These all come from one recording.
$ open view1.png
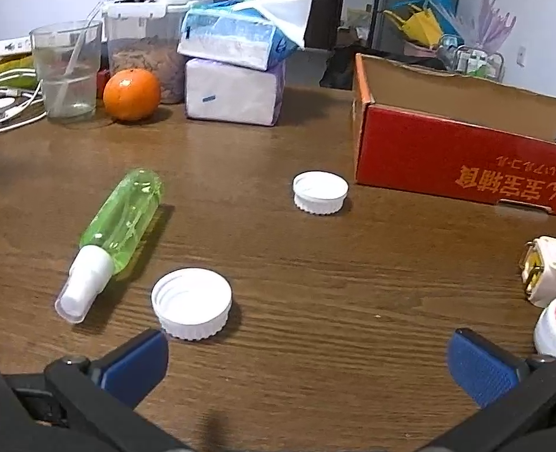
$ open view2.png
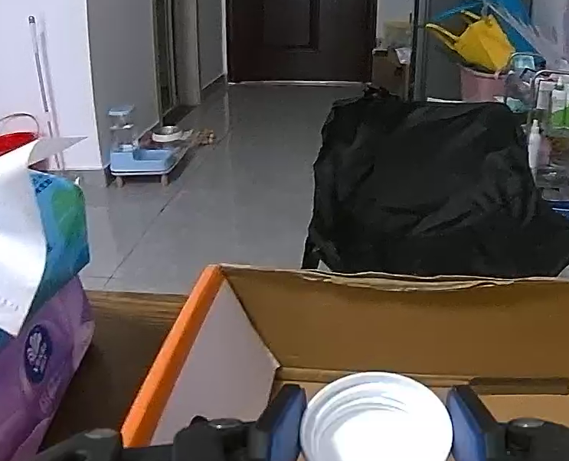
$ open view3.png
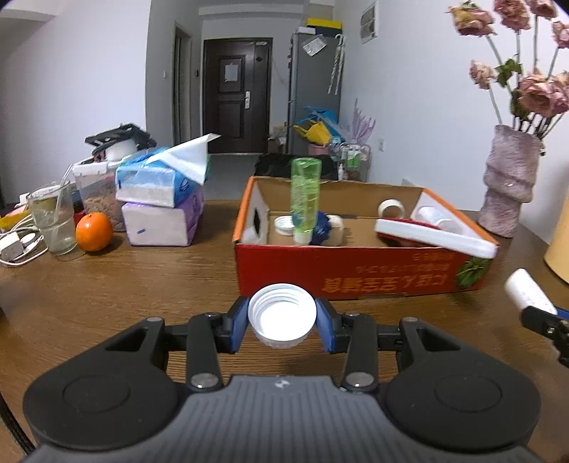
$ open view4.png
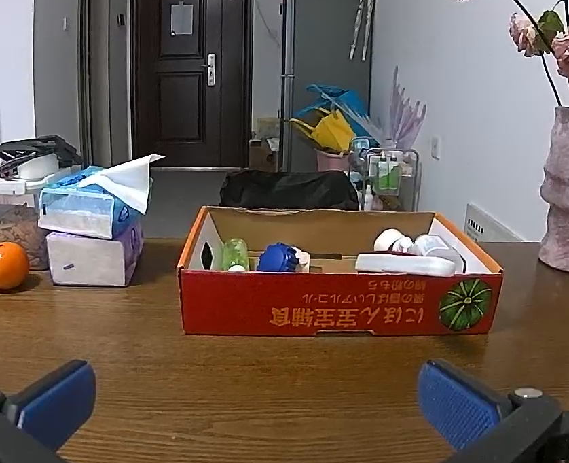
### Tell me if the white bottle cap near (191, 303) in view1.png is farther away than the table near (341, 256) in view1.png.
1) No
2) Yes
1

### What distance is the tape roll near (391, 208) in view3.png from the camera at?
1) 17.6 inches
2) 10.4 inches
1

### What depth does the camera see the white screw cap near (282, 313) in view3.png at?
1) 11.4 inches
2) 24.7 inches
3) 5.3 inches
3

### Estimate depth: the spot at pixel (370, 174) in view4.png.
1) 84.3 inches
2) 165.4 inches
1

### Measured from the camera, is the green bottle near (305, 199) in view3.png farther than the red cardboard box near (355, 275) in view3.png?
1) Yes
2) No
1

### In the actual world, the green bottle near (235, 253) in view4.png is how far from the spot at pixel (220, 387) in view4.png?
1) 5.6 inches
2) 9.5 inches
2

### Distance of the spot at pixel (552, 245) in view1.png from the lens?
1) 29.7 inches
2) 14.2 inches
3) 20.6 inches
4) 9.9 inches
4

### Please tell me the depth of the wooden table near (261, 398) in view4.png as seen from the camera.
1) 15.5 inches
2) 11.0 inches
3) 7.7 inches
1

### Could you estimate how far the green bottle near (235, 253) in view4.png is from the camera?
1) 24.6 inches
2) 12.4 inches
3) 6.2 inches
1

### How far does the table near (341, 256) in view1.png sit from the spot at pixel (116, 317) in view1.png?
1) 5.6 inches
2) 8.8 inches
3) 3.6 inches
1

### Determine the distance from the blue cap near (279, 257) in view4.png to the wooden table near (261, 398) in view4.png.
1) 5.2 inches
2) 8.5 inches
2

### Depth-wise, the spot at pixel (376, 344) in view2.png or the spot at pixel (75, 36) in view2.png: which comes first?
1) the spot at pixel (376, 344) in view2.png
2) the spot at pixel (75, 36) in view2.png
1

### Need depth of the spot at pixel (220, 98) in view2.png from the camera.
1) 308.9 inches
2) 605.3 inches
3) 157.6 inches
3

